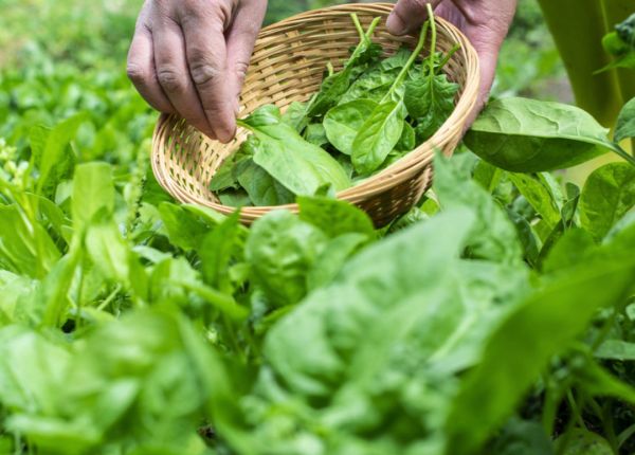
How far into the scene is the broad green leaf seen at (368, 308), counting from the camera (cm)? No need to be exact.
That's 55cm.
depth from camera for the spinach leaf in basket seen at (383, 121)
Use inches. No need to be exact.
Roughly 35in from the viewpoint.
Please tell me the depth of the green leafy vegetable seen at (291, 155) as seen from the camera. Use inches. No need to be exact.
About 35in from the camera.
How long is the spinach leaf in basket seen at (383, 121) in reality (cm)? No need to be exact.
I'd guess 14cm.
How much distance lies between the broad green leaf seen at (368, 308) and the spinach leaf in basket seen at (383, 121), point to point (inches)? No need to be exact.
roughly 14in
